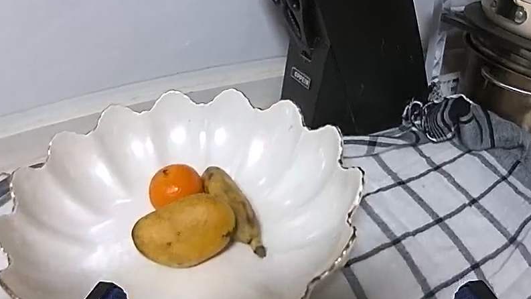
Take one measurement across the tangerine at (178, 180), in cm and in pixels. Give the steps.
True size ≈ 4.6 cm
Edges: (148, 193), (198, 173)
Size in the image = √((198 − 148)² + (193 − 173)²) = 54 px
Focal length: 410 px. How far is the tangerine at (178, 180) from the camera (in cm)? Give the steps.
Depth = focal length × true size / size in the image = 410 × 4.6 / 54 = 34.9 cm
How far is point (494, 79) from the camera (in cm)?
42.0
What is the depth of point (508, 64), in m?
0.409
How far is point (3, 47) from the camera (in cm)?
36.4
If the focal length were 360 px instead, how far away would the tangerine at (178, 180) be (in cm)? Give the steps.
Depth = focal length × true size / size in the image = 360 × 4.6 / 54 = 30.7 cm
